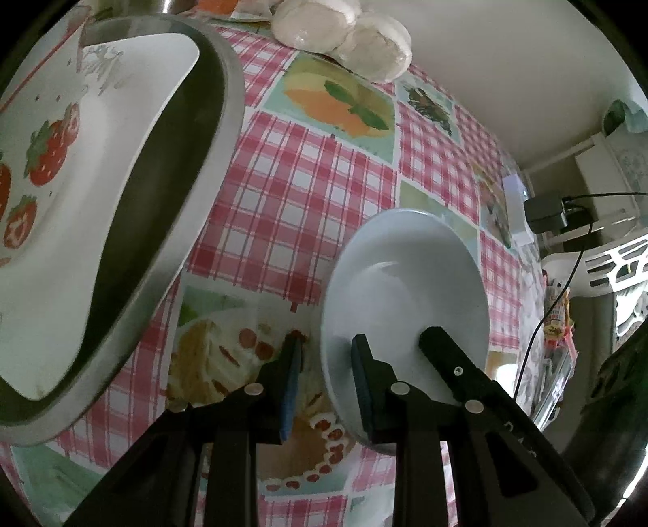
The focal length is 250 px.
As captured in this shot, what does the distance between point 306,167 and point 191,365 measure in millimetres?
134

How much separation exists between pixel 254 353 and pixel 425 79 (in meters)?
0.441

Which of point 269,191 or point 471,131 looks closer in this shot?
point 269,191

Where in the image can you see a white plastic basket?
[616,264]

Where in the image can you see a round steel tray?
(195, 170)

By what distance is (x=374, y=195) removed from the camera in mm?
171

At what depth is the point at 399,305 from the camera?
14.6cm

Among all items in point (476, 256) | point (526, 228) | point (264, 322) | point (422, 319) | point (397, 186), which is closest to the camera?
point (264, 322)

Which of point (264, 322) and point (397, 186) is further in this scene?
point (397, 186)

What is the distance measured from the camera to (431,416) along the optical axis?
0.061 m

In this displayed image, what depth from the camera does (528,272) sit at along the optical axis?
0.295 meters

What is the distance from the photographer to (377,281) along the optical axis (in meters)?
0.139

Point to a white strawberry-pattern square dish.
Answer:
[61, 170]

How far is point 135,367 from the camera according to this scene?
0.090 meters

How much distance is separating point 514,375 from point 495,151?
1.221 ft

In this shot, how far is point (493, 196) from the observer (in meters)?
0.273

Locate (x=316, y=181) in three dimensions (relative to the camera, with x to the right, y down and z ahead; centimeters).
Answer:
(-0.4, -6.2, 15.1)

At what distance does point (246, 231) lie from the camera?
127mm

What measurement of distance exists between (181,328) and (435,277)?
5.67 inches

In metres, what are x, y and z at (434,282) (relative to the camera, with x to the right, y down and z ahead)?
(0.069, 0.002, 0.143)
